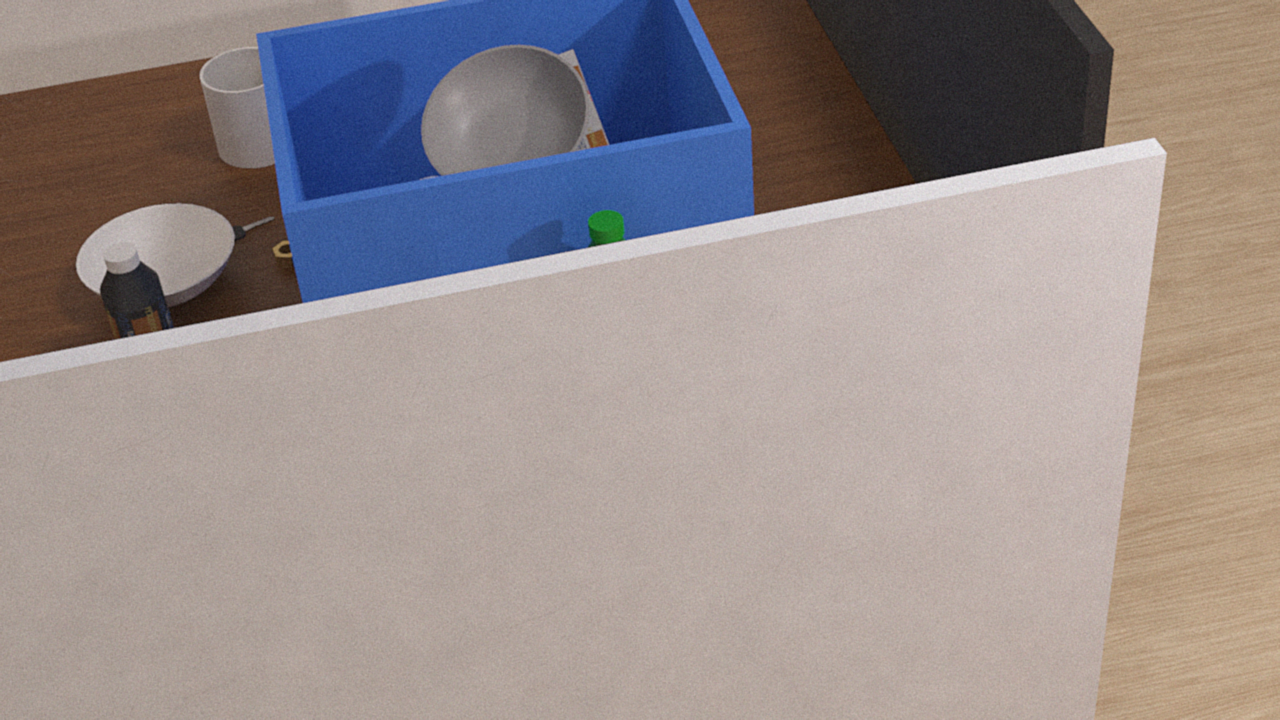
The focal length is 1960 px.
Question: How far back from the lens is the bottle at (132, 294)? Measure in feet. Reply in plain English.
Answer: About 5.8 feet.

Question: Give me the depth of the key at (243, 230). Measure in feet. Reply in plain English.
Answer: Maybe 6.5 feet.

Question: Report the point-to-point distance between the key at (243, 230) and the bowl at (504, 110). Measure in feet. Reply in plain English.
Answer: roughly 1.1 feet

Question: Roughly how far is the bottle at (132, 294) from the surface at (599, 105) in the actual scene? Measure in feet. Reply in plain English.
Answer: Around 1.6 feet, point to point.

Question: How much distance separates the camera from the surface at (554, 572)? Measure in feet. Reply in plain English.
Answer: It's about 5.0 feet away.

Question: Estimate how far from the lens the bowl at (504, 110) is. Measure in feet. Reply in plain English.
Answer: It's about 5.9 feet away.

